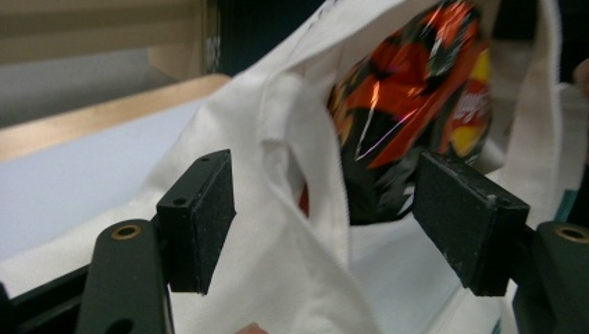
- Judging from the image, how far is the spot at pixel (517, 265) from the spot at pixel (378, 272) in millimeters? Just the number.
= 175
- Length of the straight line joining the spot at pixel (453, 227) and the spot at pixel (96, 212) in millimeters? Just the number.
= 259
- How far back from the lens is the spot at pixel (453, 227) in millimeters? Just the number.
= 81
